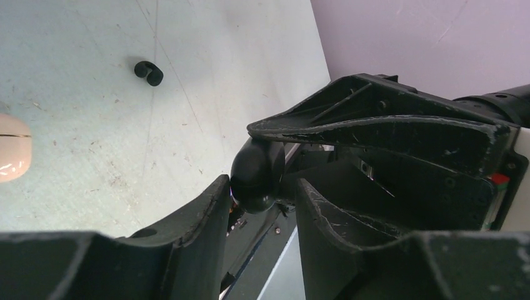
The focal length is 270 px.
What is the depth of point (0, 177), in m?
0.163
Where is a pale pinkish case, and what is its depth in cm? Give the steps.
Location: (12, 156)
Opposite edges: (16, 117), (16, 178)
Apparent span = 178 − 117 = 61 px
Actual span ≈ 3.9 cm
Depth = focal length × actual span ÷ apparent span = 270 × 3.9 ÷ 61 = 17.3 cm
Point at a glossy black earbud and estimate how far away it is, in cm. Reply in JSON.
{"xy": [149, 72], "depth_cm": 26.1}
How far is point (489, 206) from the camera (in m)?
0.117
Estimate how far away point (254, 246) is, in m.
0.390
